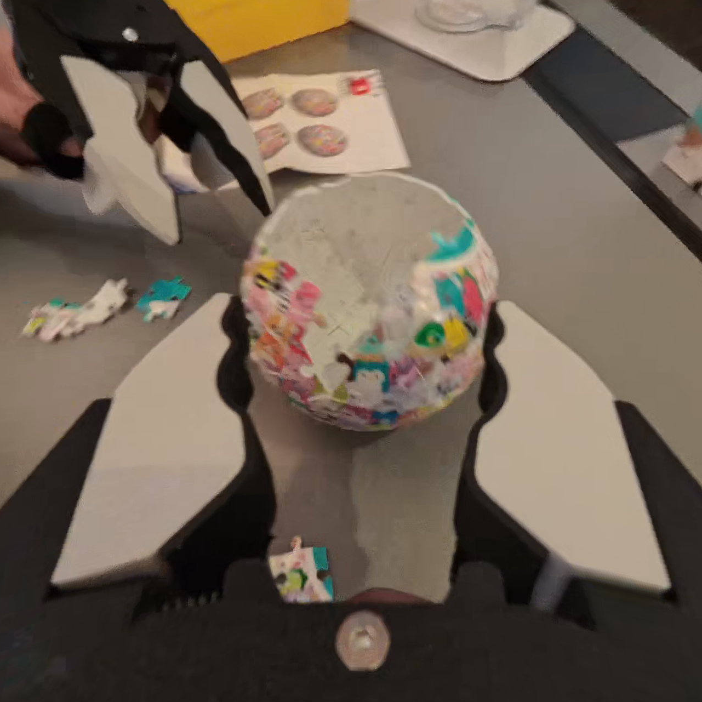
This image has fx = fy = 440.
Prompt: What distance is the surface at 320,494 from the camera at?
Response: Roughly 253 millimetres from the viewpoint.

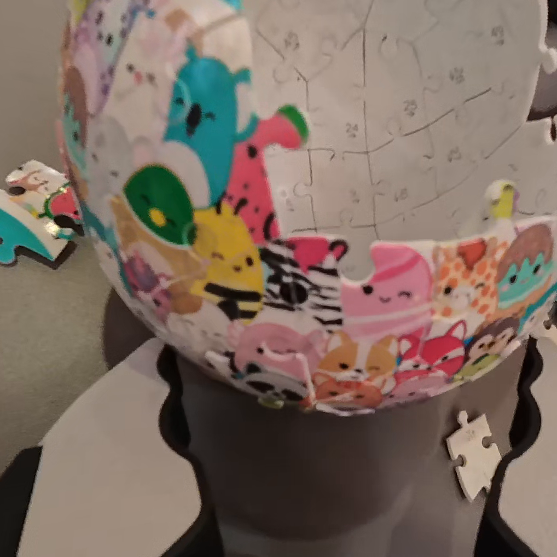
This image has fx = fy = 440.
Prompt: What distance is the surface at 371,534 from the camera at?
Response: Roughly 147 millimetres from the viewpoint.

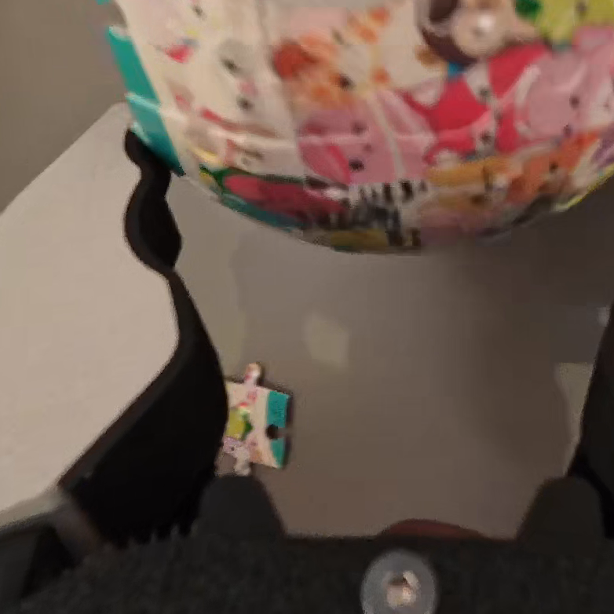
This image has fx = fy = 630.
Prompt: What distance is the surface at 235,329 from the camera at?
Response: Roughly 242 millimetres from the viewpoint.

